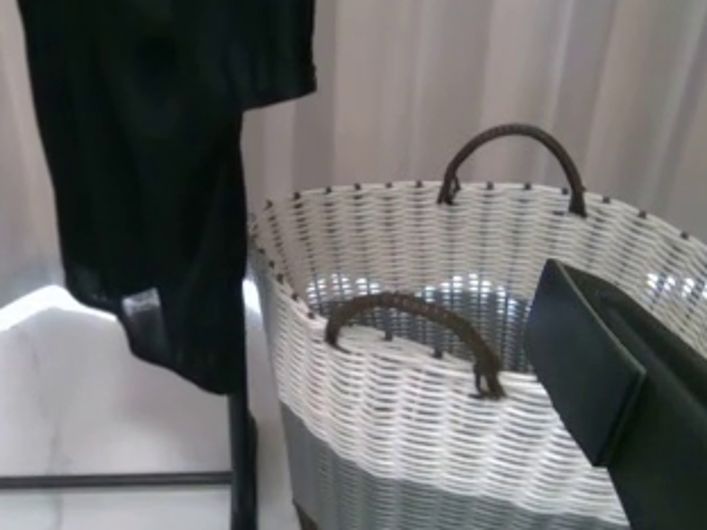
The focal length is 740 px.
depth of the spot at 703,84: 132.8 cm
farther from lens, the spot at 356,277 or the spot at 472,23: the spot at 472,23
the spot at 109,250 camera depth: 71.2 cm
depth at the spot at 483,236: 87.7 cm
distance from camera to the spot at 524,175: 139.9 cm
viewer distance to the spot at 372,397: 63.0 cm
